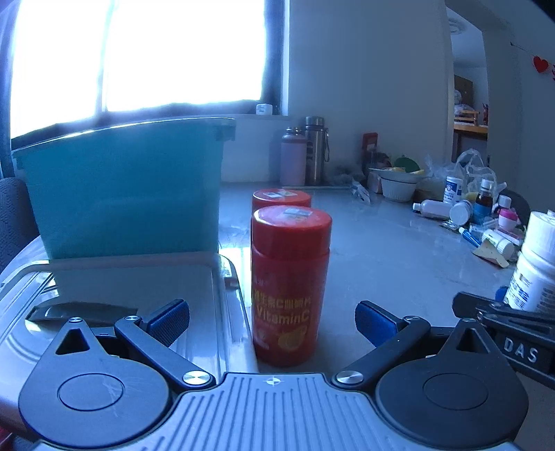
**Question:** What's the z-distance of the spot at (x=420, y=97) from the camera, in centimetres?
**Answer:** Around 88.5cm.

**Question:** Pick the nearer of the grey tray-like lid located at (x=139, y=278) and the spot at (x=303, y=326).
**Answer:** Pretty sure it's the spot at (x=303, y=326).

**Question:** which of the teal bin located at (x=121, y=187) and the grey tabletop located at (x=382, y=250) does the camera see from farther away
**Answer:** The grey tabletop sits farther back.

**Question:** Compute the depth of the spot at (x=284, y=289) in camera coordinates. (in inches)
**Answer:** 5.9in, roughly.

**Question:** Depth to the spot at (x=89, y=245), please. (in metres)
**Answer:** The spot at (x=89, y=245) sits about 0.278m away.

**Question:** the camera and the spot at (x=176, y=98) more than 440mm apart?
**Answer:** Yes.

